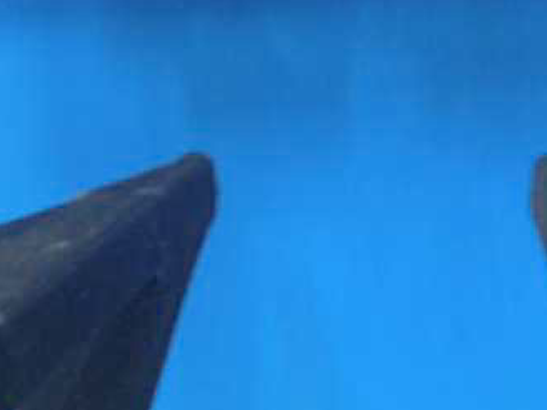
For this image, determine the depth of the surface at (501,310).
Somewhere near 19.7 centimeters.
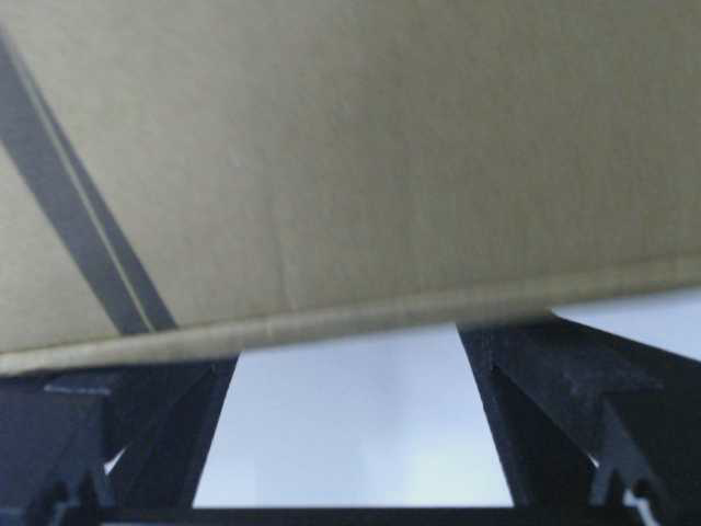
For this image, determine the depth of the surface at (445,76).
Somewhere near 7.9 centimeters.
